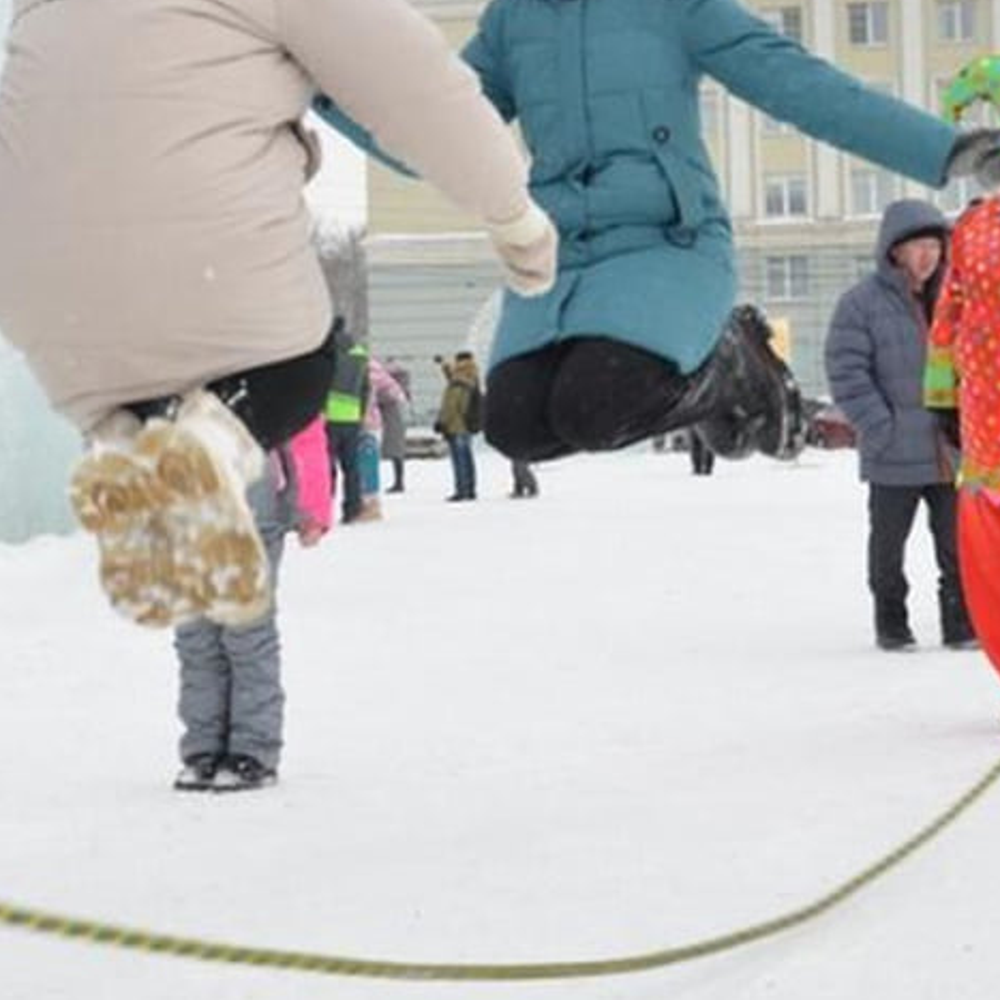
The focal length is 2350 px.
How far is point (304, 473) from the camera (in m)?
7.348
